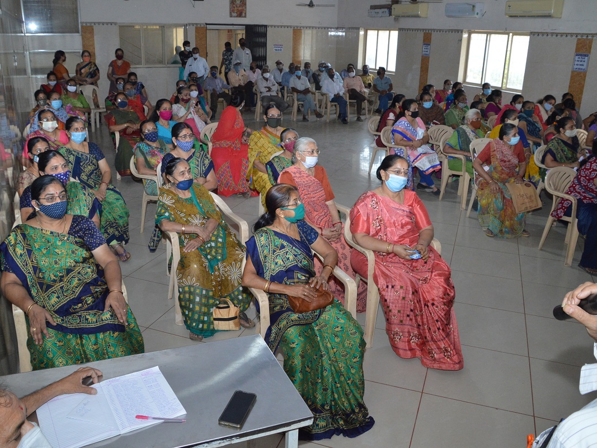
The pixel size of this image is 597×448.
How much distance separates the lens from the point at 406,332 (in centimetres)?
342

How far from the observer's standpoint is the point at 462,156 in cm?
634

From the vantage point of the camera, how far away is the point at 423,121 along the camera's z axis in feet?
27.2

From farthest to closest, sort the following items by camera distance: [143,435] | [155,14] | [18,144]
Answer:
[155,14], [18,144], [143,435]

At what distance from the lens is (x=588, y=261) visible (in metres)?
4.84

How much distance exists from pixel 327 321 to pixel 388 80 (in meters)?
11.4

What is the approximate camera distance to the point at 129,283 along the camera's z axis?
4.35 metres

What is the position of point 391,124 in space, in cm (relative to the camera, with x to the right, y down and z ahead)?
(131, -139, 738)

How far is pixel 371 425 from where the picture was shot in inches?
110

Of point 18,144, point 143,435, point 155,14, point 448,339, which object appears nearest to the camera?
point 143,435

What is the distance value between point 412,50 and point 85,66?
313 inches

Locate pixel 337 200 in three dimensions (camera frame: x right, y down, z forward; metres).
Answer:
(0.49, -0.30, 6.60)

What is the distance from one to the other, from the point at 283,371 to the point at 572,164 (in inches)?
192

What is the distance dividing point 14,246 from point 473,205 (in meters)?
5.36

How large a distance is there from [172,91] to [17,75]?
25.0ft

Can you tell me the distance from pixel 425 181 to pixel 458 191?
1.46 feet

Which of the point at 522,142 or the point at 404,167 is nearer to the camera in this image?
the point at 404,167

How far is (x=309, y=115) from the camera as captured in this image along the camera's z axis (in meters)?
13.4

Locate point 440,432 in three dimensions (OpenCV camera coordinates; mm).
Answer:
(752, 1101, 2794)

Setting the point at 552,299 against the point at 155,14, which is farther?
the point at 155,14

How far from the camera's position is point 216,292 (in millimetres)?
3680

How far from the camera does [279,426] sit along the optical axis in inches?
68.2

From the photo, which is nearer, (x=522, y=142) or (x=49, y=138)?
(x=49, y=138)
